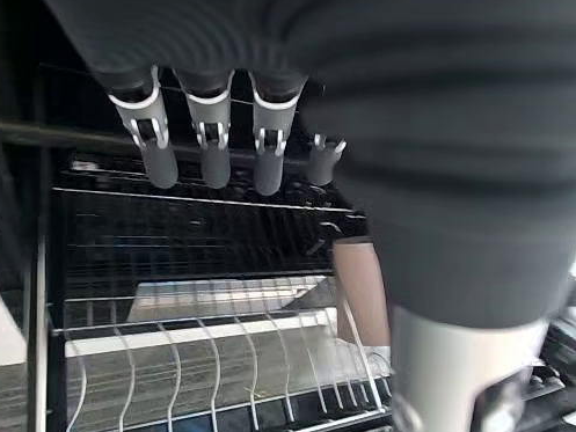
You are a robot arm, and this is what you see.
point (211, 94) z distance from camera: 5.0 inches
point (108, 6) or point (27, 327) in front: point (108, 6)
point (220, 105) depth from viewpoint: 5.4 inches
